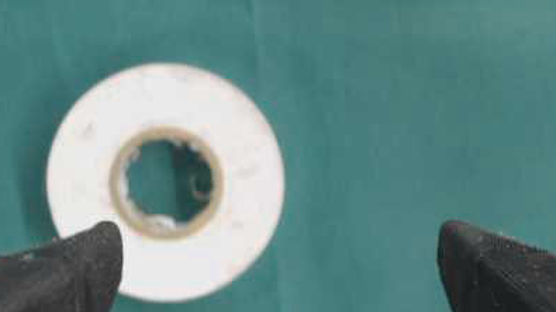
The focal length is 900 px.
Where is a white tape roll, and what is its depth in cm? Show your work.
Location: (151, 101)
Edges: (80, 97), (254, 259)
Size in the image = √((254 − 80)² + (259 − 97)²) = 238 px
True size ≈ 7.7 cm
Depth = focal length × true size ÷ size in the image = 900 × 7.7 ÷ 238 = 29.1 cm
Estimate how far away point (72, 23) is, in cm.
30.4
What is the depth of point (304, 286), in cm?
31.5
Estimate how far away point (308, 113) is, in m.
0.31
